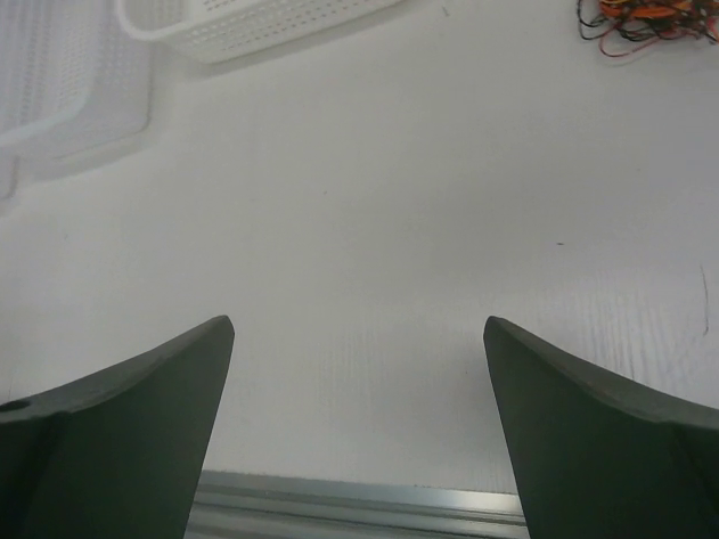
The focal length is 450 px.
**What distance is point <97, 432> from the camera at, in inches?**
2.9 in

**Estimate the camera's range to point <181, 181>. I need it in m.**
0.519 m

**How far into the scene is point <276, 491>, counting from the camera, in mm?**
407 mm

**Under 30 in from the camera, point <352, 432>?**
yes

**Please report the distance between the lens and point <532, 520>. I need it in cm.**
10.8 cm

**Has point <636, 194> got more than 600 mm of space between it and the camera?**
no

